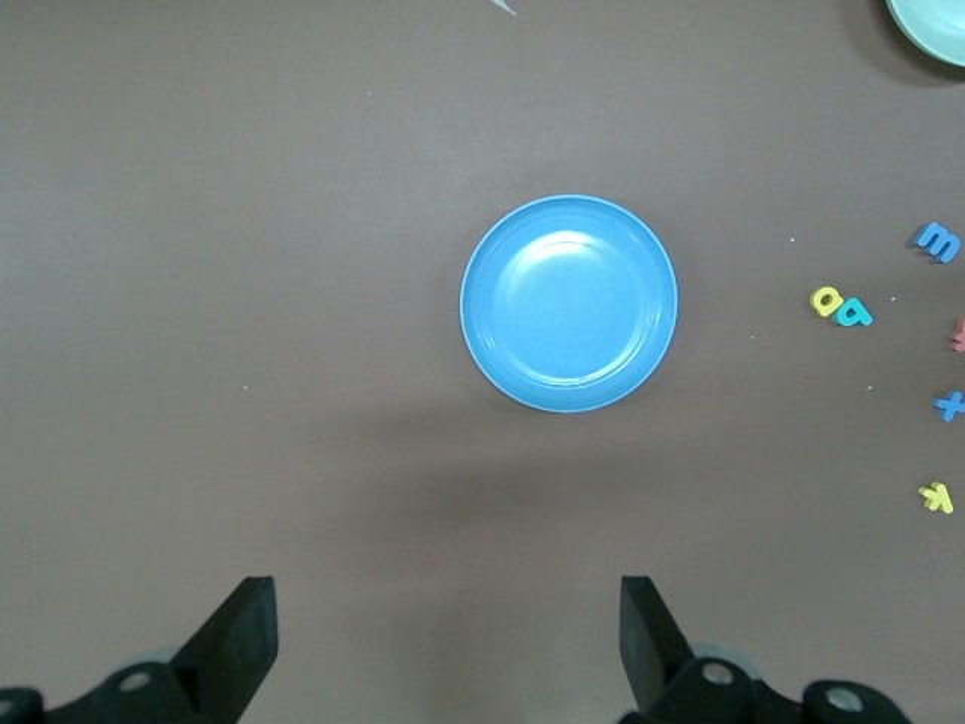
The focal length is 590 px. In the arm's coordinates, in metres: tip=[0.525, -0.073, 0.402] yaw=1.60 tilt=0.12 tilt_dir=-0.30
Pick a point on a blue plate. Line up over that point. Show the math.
Blue plate: pixel (567, 305)
Going straight down, the gripper lands at: (492, 351)
Gap right in the image ≈ 0.071 m
Gap up in the image ≈ 0.041 m
Image right, in the arm's axes = (cos(yaw), sin(yaw)) = (cos(1.60), sin(1.60)) = (-0.029, 1.000)
Image up, in the arm's axes = (-sin(yaw), cos(yaw)) = (-1.000, -0.029)
Move = gap right · image right + gap up · image up = 0.071 · (-0.029, 1.000) + 0.041 · (-1.000, -0.029) = (-0.043, 0.070) m
New position = tip + move = (0.525, -0.073) + (-0.043, 0.070) = (0.482, -0.003) m
Length of the move = √((-0.043)² + 0.070²) = 0.082 m
Lined up already (within 0.02 m)? 0.082 ≥ 0.02, so no
